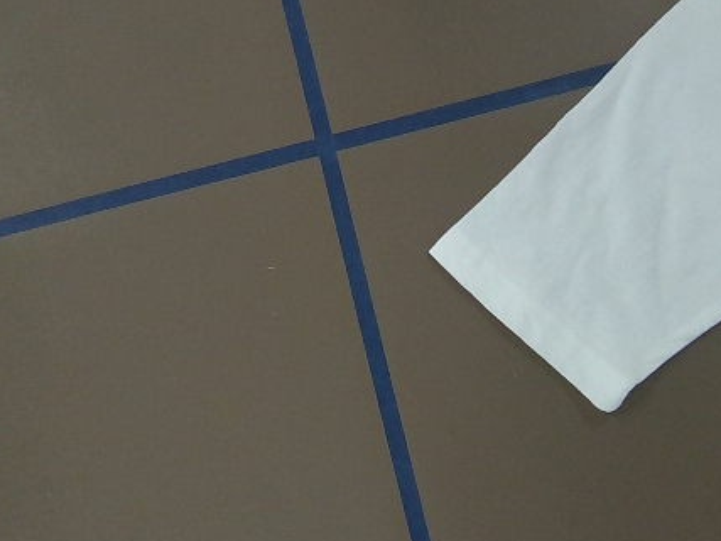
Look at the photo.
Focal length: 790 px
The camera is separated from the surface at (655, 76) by 42.5 cm.
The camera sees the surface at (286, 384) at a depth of 44.1 cm.
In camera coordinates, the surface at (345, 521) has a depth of 43.4 cm.
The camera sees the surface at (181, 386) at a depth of 44.8 cm.
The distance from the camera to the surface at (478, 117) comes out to 43.6 cm.
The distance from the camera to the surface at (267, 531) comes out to 43.9 cm.
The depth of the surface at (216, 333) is 44.7 cm.
